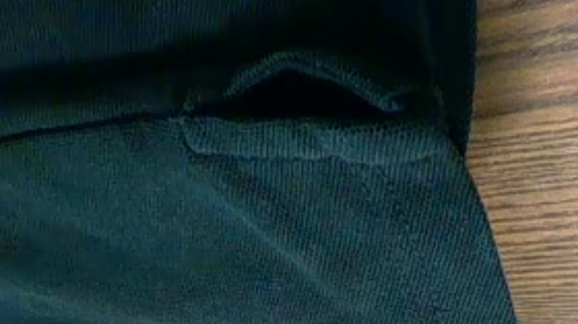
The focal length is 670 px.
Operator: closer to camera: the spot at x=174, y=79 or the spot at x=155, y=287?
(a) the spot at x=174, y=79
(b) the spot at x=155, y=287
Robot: a
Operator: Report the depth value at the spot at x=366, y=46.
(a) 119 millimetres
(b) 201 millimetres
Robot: a
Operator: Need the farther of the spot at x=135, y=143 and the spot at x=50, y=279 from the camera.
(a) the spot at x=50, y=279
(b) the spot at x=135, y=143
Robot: a
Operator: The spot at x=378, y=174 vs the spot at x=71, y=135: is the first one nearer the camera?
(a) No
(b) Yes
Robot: b
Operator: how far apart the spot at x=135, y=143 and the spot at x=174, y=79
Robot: 17 millimetres.
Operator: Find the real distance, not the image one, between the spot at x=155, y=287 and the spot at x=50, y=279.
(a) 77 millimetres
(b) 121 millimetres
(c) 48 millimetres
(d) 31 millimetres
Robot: d
